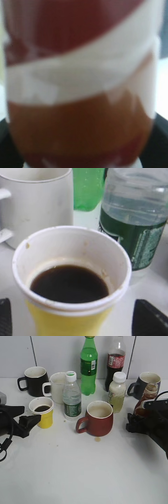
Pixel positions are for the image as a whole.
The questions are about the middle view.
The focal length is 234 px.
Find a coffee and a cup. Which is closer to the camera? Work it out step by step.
Coffee: pixel (68, 284), depth: about 16.2 cm
Cup: pixel (66, 333), depth: about 14.1 cm
Comparison: 14.1 < 16.2
Closer: cup
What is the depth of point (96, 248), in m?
0.17
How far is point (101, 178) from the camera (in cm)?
33.4
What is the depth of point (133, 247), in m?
0.20
